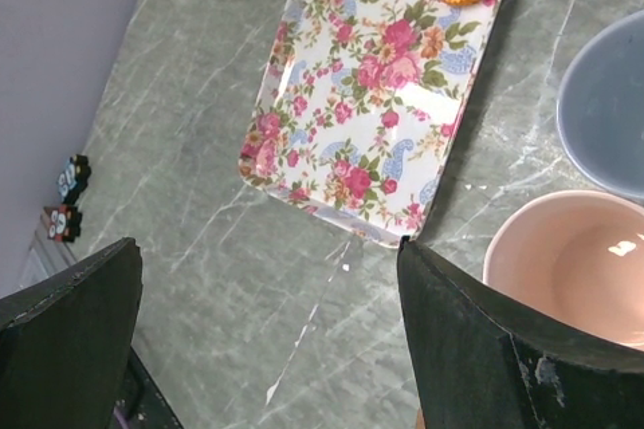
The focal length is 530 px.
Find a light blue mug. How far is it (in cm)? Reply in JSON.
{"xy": [641, 107], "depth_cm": 26.7}
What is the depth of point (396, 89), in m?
0.423
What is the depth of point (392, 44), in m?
0.432
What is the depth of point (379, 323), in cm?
40.8
